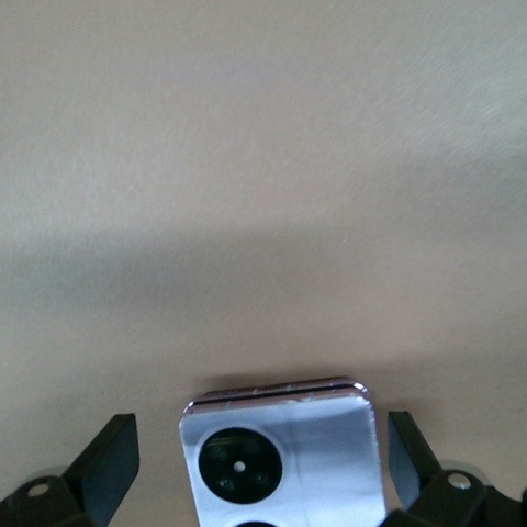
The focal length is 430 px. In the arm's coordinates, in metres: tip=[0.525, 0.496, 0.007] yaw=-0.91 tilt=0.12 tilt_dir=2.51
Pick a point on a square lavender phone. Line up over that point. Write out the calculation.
Square lavender phone: at (288, 457)
Spot straight below the gripper: (263, 419)
Offset right in the image ≈ 0.010 m
Offset up in the image ≈ -0.008 m
Image right, in the arm's axes = (cos(yaw), sin(yaw)) = (cos(-0.91), sin(-0.91)) = (0.614, -0.790)
Image up, in the arm's axes = (-sin(yaw), cos(yaw)) = (0.790, 0.614)
Move = offset right * image right + offset up * image up = 0.010 * (0.614, -0.790) + (-0.008) * (0.790, 0.614) = (0.000, -0.013) m
Target = tip + move = (0.525, 0.496) + (0.000, -0.013) = (0.525, 0.483) m
Distance to move = sqrt(0.000^2 + (-0.013)^2) = 0.013 m
Lined up already (within 0.02 m)? 0.013 < 0.02, so yes
